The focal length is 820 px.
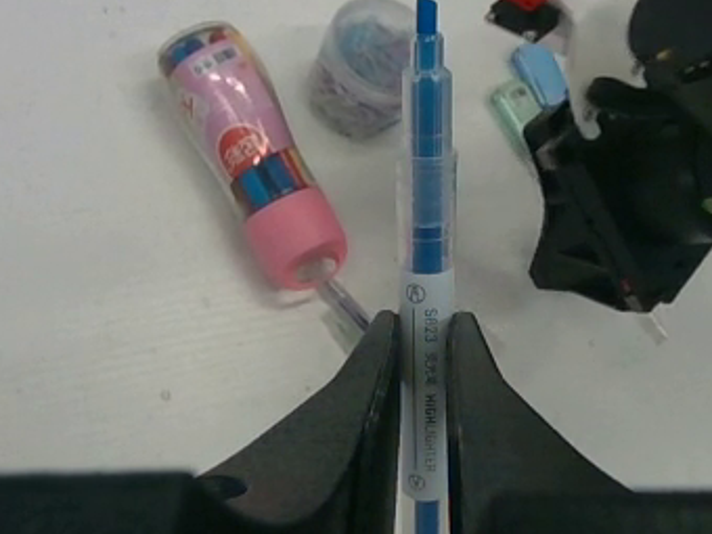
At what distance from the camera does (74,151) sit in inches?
15.99

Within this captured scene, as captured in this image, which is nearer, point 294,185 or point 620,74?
point 620,74

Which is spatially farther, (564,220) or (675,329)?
(675,329)

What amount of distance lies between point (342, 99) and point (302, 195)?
64 mm

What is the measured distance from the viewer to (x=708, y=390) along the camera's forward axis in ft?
1.54

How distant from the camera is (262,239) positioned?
38.7 cm

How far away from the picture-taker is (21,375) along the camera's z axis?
1.215 ft

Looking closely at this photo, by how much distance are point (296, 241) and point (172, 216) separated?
68 mm

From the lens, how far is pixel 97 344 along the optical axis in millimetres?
383

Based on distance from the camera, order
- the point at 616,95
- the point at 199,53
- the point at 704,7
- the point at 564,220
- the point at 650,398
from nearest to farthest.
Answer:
the point at 704,7
the point at 616,95
the point at 564,220
the point at 199,53
the point at 650,398

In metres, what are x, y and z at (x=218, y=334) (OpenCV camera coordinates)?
(-0.064, 0.031, 0.399)

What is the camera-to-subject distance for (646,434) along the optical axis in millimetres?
447

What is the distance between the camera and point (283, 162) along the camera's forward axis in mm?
394

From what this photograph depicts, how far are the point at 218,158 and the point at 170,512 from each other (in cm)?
36.2

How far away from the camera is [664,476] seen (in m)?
0.44

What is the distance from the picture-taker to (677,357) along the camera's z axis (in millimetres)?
469

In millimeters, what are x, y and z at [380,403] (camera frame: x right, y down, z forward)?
(3, 18, 109)

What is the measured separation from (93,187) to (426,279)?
299mm

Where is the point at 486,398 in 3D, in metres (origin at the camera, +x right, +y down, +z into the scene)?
(0.016, 0.016, 0.101)

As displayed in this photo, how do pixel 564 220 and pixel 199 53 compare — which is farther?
pixel 199 53

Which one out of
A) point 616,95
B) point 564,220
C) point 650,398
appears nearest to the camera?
point 616,95

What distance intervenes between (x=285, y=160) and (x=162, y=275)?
79mm

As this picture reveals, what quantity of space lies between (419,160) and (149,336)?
27.9 cm
